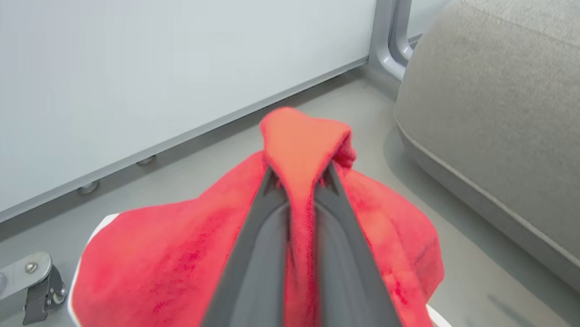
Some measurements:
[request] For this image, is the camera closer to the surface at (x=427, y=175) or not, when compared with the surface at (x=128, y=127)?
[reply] No.
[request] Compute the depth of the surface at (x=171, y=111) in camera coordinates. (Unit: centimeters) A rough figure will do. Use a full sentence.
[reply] The distance between the lens and the surface at (x=171, y=111) is 53 centimetres.
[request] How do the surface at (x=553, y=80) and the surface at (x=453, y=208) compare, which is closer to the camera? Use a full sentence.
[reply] Of the surface at (x=553, y=80) and the surface at (x=453, y=208), the one in front from the camera's view is the surface at (x=553, y=80).
